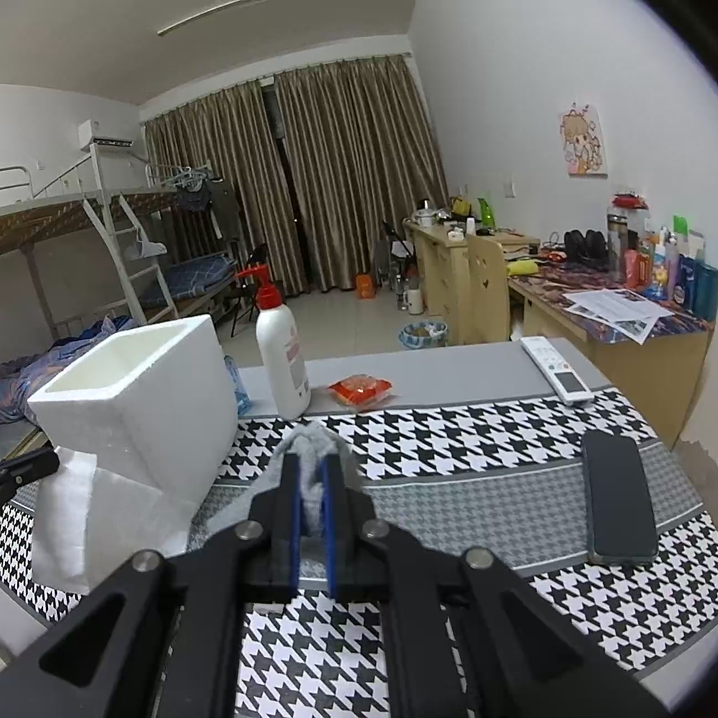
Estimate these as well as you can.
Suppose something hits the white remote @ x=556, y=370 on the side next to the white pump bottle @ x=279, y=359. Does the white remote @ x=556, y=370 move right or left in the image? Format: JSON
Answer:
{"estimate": "right"}
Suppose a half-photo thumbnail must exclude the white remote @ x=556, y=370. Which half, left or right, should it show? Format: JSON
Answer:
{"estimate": "left"}
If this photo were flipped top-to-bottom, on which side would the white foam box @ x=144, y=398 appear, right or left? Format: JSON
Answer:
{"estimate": "left"}
